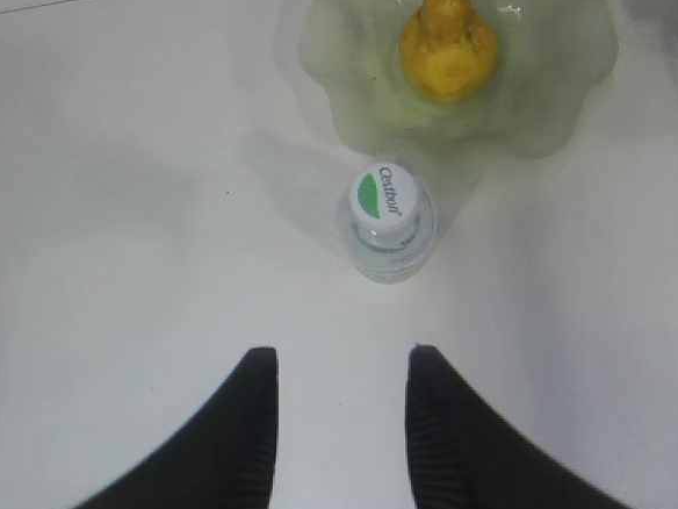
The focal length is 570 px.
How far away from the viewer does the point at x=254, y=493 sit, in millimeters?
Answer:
95 mm
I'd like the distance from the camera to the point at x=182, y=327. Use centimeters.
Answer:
44.2 cm
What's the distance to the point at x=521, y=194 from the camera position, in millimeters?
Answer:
433 mm
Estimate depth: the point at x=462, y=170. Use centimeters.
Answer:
43.9 cm
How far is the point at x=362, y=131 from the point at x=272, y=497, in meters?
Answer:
0.279 m
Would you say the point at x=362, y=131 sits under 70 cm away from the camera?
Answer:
yes
